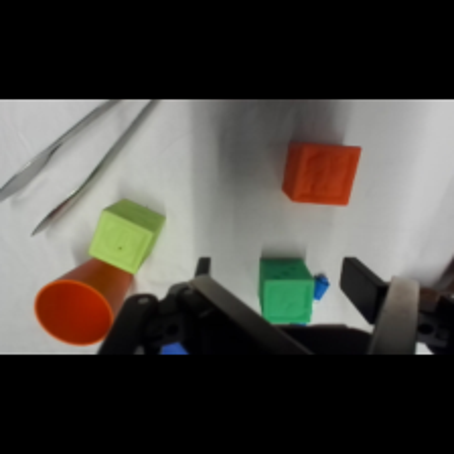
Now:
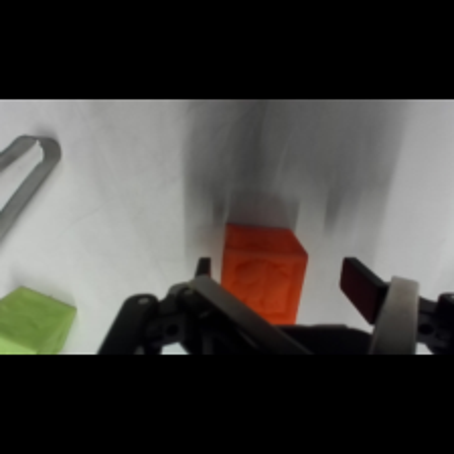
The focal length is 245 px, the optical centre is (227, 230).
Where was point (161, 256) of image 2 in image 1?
[236, 171]
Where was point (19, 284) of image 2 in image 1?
[122, 197]
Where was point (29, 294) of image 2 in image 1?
[131, 203]
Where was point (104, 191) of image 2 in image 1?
[197, 117]
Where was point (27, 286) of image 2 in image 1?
[128, 198]
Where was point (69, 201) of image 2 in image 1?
[170, 125]
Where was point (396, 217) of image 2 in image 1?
[416, 137]
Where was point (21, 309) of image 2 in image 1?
[131, 210]
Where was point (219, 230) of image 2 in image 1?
[283, 148]
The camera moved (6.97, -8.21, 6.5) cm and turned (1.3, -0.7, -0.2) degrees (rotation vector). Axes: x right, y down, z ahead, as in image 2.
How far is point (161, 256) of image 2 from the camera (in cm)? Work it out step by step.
Same point in image 1: (236, 171)
Lens distortion: small
With the camera's turn undone = (236, 171) rotated by (-1.3, 0.7, 0.2) degrees = (239, 177)
Shift in y = 177 - 256 = -79 px
Pixels from centre = 177 - 230 = -53 px
Depth = (focal length * move down - pixels from centre * move ahead) / shift = (245 * (-8.21) - (-53) * 6.5) / (-79) = (-2011.45 - (-344.5)) / (-79) = -1666.95 / (-79) = 21.1 cm
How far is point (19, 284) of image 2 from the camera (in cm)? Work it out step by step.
Same point in image 1: (122, 197)
Lens distortion: small
With the camera's turn undone = (122, 197) rotated by (-1.3, 0.7, 0.2) degrees = (126, 202)
Shift in x = 126 - 19 = 107 px
Pixels from centre = 126 - 227 = -101 px
Depth = (focal length * move right - pixels from centre * move ahead) / shift = (245 * 6.97 - (-101) * 6.5) / 107 = (1707.65 - (-656.5)) / 107 = 2364.15 / 107 = 22.1 cm
